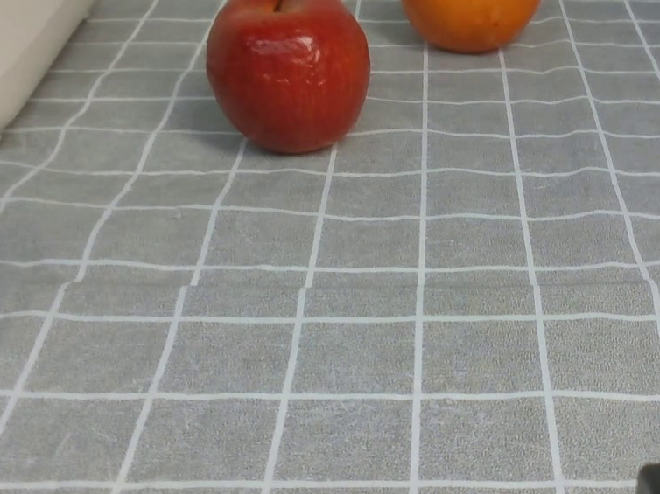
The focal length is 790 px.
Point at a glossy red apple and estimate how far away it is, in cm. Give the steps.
Pixel: (287, 45)
Edge pixels: (207, 76), (369, 76)
Size in the image = 369 − 207 = 162 px
Actual size ≈ 8.2 cm
Depth = focal length × actual size ÷ size in the image = 790 × 8.2 ÷ 162 = 40.0 cm
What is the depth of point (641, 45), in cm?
55.0
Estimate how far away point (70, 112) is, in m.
0.470
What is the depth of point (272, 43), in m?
0.386
